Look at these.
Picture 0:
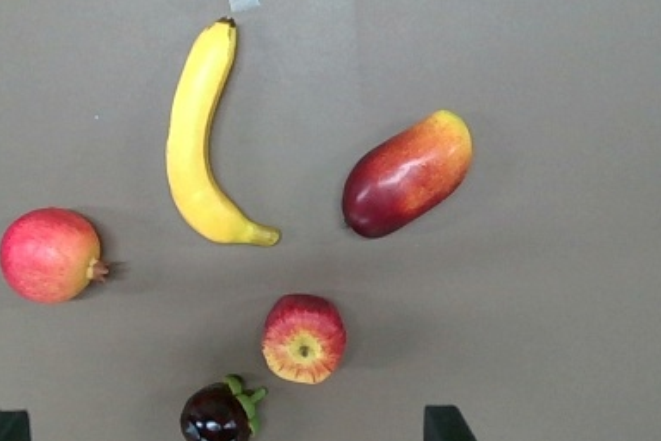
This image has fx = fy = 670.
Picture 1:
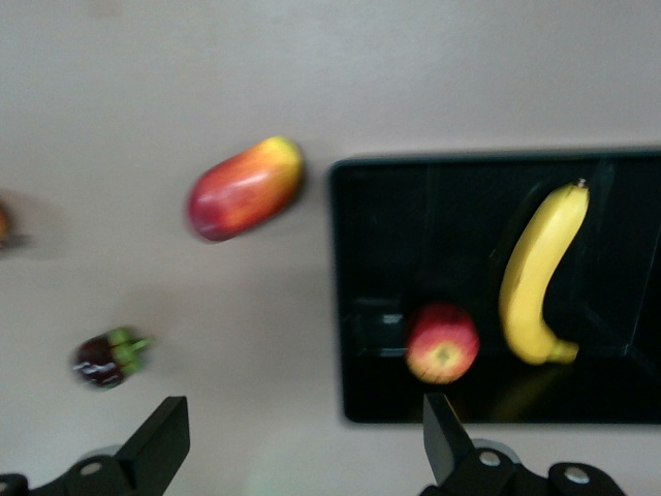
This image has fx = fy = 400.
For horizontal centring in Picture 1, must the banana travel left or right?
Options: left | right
left
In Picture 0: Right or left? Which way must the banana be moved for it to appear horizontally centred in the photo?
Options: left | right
right
